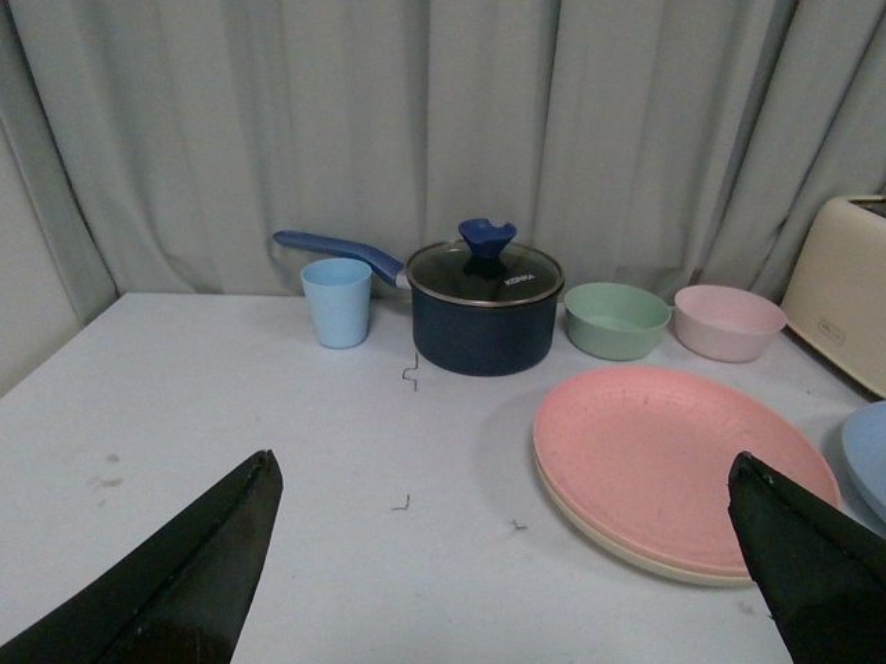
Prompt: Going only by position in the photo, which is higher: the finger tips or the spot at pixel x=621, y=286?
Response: The spot at pixel x=621, y=286 is higher in the photo.

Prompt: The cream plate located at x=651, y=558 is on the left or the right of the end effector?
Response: From what I can see, right.

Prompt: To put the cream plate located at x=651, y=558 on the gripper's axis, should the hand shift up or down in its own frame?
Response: Shift down.

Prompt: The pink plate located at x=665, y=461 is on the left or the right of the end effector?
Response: From what I can see, right.

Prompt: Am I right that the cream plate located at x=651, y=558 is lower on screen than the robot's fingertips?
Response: Yes.

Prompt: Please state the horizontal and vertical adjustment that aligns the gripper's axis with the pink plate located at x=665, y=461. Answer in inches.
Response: Move the gripper 7.0 in right and 9.8 in down.

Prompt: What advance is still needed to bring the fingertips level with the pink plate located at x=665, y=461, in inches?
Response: Estimated 10.7 in.

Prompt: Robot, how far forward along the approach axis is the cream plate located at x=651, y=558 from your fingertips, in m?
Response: Around 0.159 m forward.

